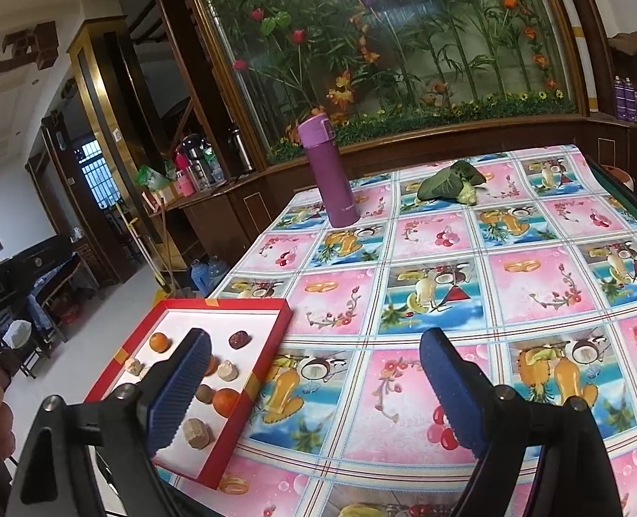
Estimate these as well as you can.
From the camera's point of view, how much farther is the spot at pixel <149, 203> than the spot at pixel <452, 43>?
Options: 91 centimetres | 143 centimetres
91 centimetres
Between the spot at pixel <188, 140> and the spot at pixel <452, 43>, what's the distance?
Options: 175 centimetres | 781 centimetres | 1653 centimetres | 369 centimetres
175 centimetres
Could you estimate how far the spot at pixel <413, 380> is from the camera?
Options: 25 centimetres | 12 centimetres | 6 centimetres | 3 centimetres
25 centimetres
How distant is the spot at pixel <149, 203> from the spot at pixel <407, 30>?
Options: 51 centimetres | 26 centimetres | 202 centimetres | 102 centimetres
202 centimetres
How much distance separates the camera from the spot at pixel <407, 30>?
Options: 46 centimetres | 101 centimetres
101 centimetres
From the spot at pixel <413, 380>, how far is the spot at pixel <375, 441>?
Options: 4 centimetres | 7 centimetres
7 centimetres
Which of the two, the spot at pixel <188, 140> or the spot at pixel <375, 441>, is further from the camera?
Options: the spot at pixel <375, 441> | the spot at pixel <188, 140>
the spot at pixel <188, 140>
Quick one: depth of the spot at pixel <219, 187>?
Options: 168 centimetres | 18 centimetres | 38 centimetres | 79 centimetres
168 centimetres
